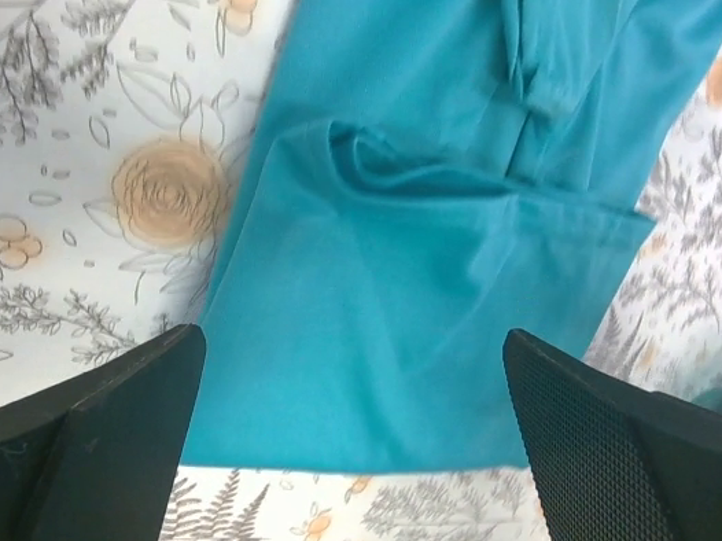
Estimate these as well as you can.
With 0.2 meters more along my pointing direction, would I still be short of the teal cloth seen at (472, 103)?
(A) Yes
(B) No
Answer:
B
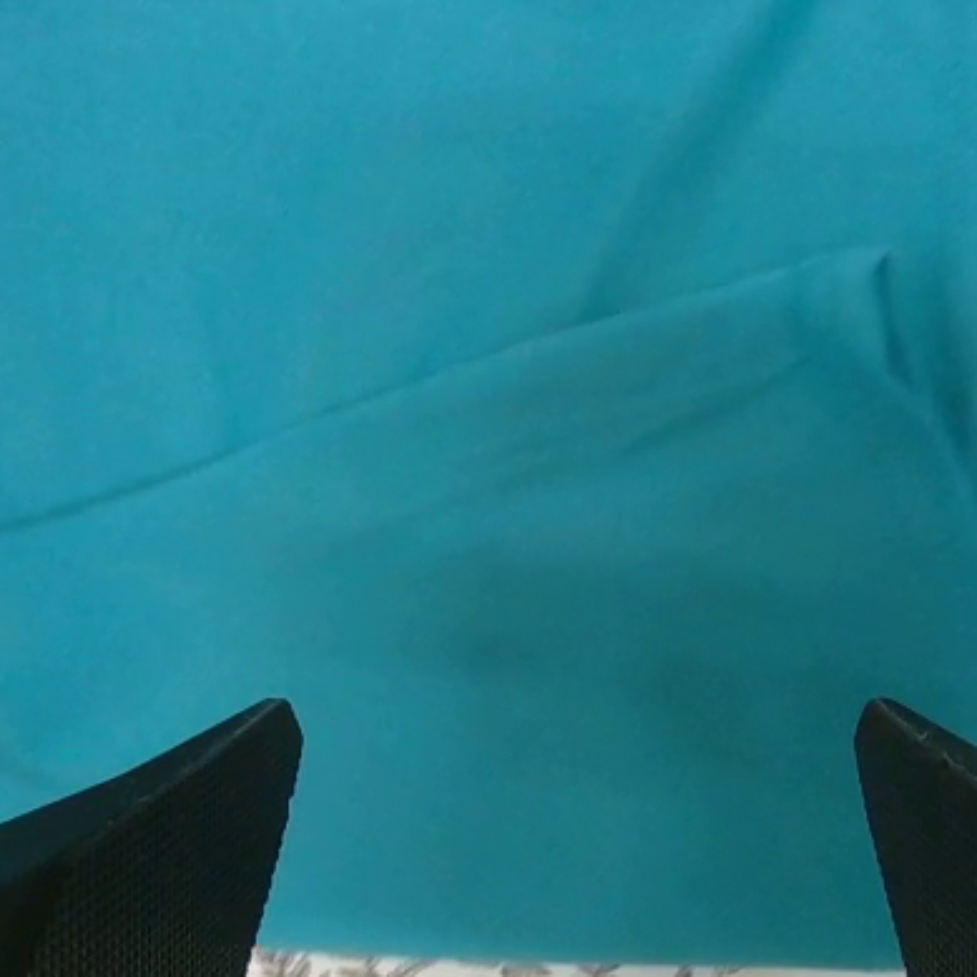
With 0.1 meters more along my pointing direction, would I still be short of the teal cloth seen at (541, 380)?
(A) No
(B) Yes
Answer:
A
